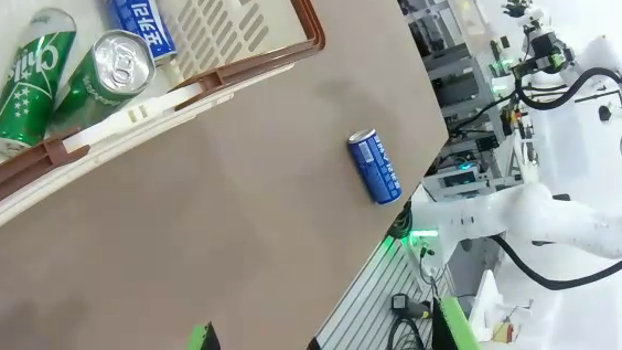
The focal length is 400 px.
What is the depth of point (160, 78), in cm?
41.8
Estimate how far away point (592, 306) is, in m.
1.177
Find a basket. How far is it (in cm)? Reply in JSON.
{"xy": [237, 17], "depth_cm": 34.4}
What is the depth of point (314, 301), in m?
0.577
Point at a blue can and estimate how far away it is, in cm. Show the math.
Location: (375, 166)
Edges: (359, 133), (390, 202)
Span in pixels = sqrt((390 - 359)**2 + (202 - 133)**2) = 76 px
Real span ~ 13.6 cm
Depth = focal length * real span / span in pixels = 400 * 13.6 / 76 = 71.6 cm
